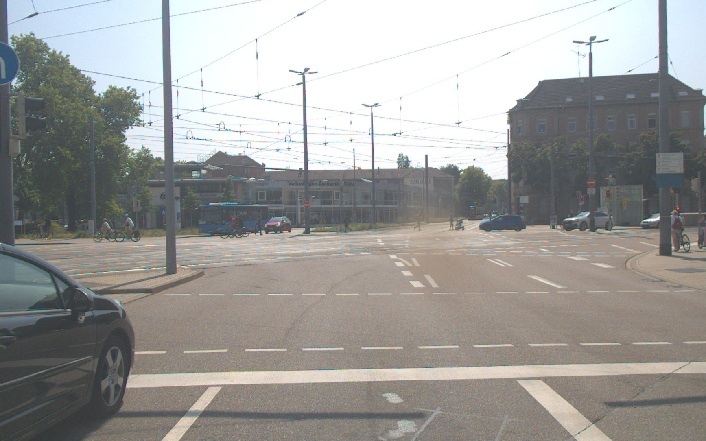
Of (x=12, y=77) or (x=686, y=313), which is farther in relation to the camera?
(x=686, y=313)

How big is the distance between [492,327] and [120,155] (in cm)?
7175

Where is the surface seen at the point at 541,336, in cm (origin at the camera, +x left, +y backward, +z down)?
(-245, -853, 144)

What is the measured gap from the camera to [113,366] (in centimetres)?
518

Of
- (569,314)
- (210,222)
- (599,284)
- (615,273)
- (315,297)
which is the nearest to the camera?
(569,314)

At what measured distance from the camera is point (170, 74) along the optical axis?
16.7 meters

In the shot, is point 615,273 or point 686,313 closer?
point 686,313

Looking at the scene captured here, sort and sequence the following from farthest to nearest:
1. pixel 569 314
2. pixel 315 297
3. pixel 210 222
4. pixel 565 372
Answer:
pixel 210 222 → pixel 315 297 → pixel 569 314 → pixel 565 372

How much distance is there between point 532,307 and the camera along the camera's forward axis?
38.2ft

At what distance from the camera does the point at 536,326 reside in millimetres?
9393

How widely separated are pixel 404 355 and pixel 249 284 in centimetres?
858

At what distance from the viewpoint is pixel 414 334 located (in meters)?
8.83

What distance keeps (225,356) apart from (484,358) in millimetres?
2922

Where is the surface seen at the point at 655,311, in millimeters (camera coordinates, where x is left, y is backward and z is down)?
(-5106, -11084, 1474)

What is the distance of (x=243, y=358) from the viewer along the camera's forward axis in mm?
7269

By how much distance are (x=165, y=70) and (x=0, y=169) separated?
184 ft

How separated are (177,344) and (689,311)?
27.8 ft

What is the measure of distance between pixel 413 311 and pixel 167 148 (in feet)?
28.3

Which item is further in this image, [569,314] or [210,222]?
[210,222]

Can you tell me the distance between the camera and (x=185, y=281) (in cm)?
1548

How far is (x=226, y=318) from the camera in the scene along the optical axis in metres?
10.2

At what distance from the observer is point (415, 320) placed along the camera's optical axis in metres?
10.1

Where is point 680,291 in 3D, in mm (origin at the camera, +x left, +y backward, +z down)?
(-7240, -14499, 1484)
